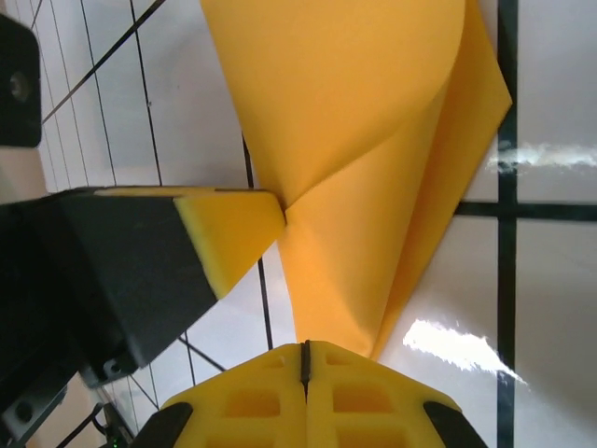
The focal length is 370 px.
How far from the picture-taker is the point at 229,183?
0.168 metres

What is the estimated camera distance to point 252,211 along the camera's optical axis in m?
0.127

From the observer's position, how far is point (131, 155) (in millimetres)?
260

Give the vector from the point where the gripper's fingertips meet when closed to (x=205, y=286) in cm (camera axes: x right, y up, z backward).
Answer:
(-3.1, 1.6, -2.2)

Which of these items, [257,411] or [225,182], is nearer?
[257,411]

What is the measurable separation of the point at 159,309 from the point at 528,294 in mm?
101

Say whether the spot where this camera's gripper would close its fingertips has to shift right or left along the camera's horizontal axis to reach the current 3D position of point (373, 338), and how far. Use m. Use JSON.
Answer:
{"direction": "right", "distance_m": 0.022}

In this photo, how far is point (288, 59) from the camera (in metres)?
0.124

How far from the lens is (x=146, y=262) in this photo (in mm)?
111

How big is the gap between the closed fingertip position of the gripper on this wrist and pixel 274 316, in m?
0.070

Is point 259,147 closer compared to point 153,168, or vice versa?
point 259,147

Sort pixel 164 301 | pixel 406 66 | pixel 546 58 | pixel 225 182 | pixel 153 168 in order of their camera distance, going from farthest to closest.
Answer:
pixel 153 168, pixel 225 182, pixel 164 301, pixel 406 66, pixel 546 58

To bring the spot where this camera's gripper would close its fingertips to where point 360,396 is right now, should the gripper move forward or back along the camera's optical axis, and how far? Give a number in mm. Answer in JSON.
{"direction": "back", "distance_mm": 22}

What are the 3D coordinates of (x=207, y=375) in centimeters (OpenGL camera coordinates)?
(-5.8, -9.4, -23.5)

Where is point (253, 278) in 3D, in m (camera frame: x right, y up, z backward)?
(-0.020, -0.023, -0.169)

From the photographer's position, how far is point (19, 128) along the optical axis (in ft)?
0.434

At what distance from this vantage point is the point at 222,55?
0.151 m

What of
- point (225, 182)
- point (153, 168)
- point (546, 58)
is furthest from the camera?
point (153, 168)

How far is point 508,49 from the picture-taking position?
75 millimetres

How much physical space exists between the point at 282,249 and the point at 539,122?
0.309ft

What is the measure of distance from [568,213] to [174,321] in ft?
0.353

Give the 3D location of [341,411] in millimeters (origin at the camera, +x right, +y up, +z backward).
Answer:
(9, -36, -72)

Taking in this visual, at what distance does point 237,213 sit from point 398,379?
0.074 m

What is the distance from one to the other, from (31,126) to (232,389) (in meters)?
0.132

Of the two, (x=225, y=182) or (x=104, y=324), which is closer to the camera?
(x=104, y=324)

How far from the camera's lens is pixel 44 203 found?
4.56 inches
